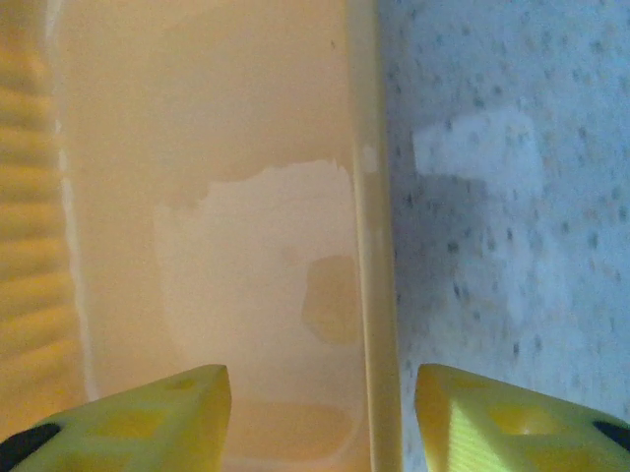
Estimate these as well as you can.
Judging by eye, the point at x=238, y=89 is 14.5 centimetres from the camera.
In this image, the depth of the point at x=574, y=340 is roughly 12.1 centimetres.
Comparing the point at x=497, y=390 and the point at x=540, y=363, the more distant object is the point at x=540, y=363.
Judging by eye, the point at x=539, y=80 is 11.8 centimetres from the camera.
A string stretched from the point at x=238, y=89 to the point at x=539, y=80 would measure 10.2 centimetres.
